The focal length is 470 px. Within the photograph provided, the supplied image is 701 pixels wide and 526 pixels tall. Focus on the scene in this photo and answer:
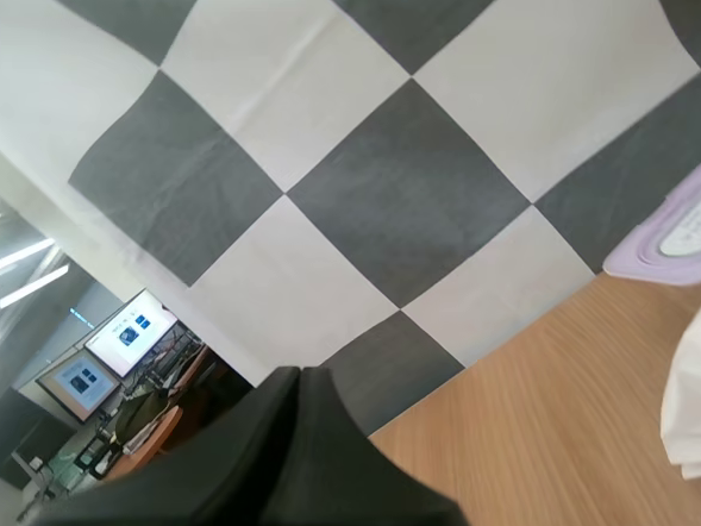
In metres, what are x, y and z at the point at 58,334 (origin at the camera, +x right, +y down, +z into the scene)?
(-2.256, 0.558, 3.559)

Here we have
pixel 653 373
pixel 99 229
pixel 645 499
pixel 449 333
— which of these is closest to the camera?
pixel 645 499

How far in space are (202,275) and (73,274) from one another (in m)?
3.88

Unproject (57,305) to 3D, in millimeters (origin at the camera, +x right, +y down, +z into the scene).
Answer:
(-2322, 336, 3649)

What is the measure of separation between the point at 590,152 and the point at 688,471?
0.25 m

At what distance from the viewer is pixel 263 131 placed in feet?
1.35

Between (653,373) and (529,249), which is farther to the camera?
(529,249)

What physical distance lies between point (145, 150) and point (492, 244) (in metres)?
0.34

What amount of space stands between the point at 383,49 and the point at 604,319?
0.29m

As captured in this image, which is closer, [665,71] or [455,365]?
[665,71]

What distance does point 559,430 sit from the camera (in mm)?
331

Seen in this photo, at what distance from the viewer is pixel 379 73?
36.6cm

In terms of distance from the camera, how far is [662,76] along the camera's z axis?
33.1 cm

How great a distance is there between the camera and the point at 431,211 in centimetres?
41.2

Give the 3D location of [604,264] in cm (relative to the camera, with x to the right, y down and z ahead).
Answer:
(22.0, 0.2, 39.9)

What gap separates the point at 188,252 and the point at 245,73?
19.2cm

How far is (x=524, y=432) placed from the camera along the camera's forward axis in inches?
13.81

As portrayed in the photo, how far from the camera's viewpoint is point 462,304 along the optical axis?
1.422ft

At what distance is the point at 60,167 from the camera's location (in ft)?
1.55

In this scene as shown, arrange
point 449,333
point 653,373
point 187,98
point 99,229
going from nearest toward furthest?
point 653,373
point 187,98
point 449,333
point 99,229

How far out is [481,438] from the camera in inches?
14.83

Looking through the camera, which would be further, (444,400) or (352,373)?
(352,373)

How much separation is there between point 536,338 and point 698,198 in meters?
0.18
